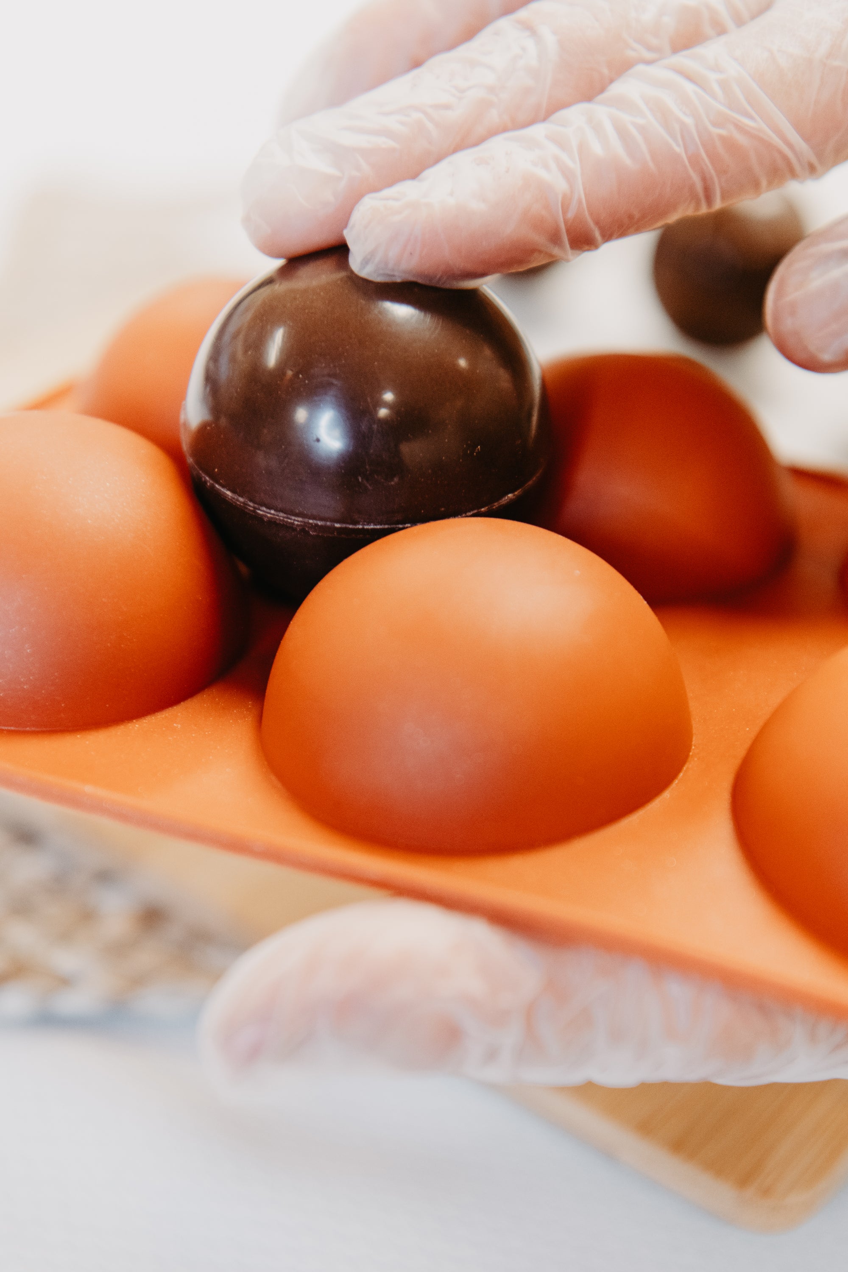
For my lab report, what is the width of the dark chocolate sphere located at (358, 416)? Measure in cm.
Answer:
6.5 cm
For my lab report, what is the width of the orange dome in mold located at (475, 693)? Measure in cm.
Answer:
6.8 cm
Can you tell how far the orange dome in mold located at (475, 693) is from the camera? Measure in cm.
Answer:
25.9 cm
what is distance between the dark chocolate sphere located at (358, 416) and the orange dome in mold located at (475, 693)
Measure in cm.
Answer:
5.8 cm
